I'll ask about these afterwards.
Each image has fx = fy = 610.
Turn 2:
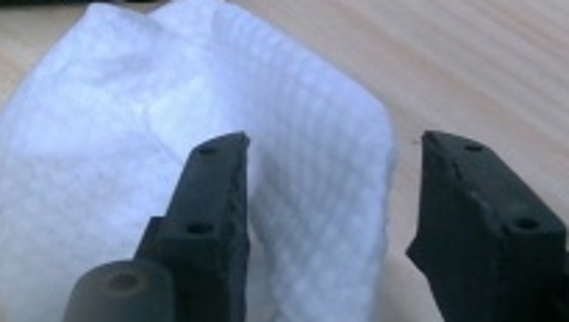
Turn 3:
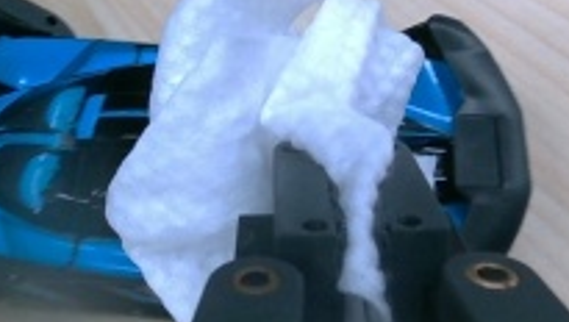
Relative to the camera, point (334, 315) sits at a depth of 2.9 in.
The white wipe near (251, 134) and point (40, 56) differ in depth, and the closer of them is the white wipe near (251, 134).
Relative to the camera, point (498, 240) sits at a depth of 4.0 in.
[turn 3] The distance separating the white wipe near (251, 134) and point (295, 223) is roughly 1.0 in.
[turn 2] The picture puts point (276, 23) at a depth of 6.4 in.
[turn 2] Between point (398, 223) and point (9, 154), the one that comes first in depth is point (9, 154).
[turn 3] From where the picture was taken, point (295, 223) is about 2.8 in away.
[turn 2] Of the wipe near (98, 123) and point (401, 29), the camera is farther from point (401, 29).
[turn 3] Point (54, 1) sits 7.9 in from the camera.
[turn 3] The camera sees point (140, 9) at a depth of 7.7 in.
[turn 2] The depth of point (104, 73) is 5.2 in.
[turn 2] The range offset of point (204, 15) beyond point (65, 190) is 1.3 in.
